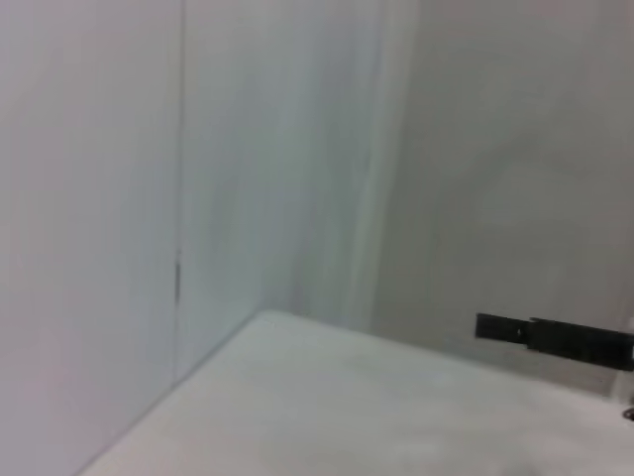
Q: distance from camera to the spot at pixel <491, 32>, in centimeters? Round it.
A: That's 130 centimeters.
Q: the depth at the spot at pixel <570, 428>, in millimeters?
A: It's 675 millimeters away.
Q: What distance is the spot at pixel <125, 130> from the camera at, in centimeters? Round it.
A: The depth is 46 centimeters.
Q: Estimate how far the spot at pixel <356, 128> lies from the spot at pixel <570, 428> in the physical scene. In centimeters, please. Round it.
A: Close to 61 centimeters.
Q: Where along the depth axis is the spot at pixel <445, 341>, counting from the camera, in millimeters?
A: The camera is 1572 millimeters from the spot at pixel <445, 341>.
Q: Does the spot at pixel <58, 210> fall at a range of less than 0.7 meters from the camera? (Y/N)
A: Y
